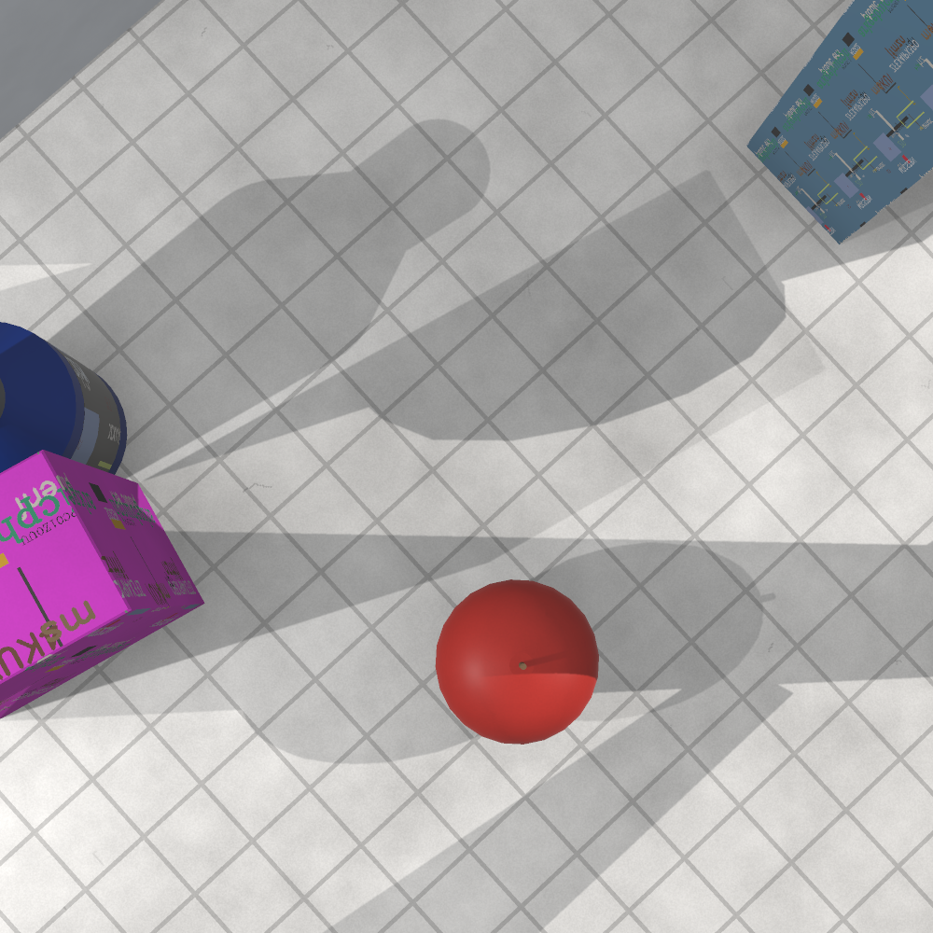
Q1. I want to know how far the point at (326, 839) is from the camera. I need it in centimetres. Tell me briefly.
A1. About 65.3 centimeters from the camera.

Q2. What's the depth to the point at (3, 331) in centimetres? Tell me briefly.
A2. About 56.3 centimeters.

Q3. What is the distance between the camera and the point at (36, 351) in centimetres? Tell me briefly.
A3. Maybe 56.2 centimeters.

Q4. At what distance from the camera does the point at (221, 239) appear in centimetres? Answer in a sentence.
A4. I'd say 67.2 centimeters.

